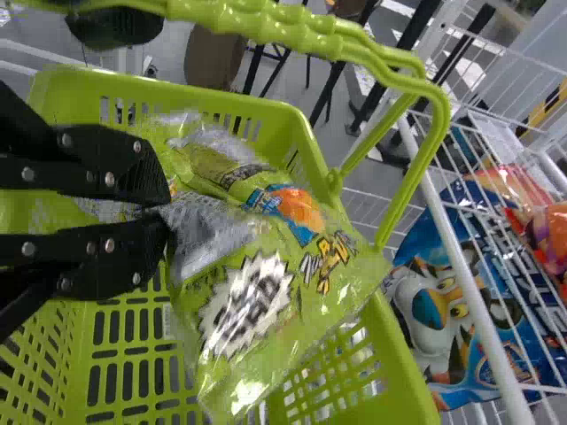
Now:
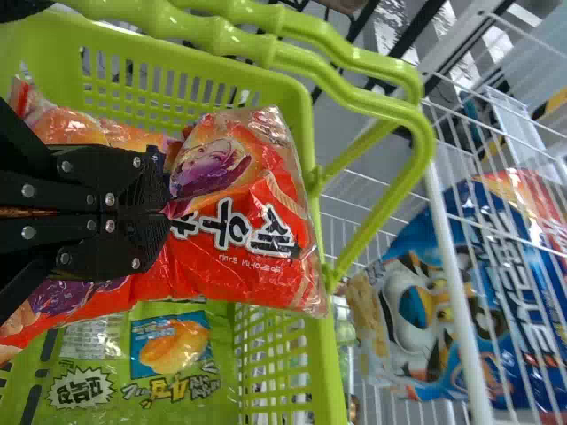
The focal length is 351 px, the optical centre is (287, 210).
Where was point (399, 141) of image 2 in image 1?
[392, 172]
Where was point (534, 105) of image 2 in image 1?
[515, 124]
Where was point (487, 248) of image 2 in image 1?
[490, 240]
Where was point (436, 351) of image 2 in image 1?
[455, 349]
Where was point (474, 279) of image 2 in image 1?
[483, 271]
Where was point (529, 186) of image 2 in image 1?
[519, 180]
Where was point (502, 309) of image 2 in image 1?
[515, 296]
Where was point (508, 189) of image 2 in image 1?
[499, 183]
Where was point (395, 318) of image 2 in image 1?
[410, 323]
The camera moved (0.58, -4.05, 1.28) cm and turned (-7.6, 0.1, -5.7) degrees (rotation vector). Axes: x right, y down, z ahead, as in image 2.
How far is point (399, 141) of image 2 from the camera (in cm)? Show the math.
Same point in image 1: (392, 172)
Lens distortion: small
Without the rotation = (392, 172) rotated by (7.6, -0.1, 5.7) degrees = (399, 135)
Shift in y = 135 - 141 = -6 px, too small to triangulate
Depth: about 211.4 cm
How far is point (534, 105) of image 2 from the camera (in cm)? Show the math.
Same point in image 1: (515, 124)
Lens distortion: small
Without the rotation = (515, 124) rotated by (7.6, -0.1, 5.7) degrees = (533, 97)
Shift in y = 97 - 105 = -8 px, too small to triangulate
Depth: about 179.9 cm
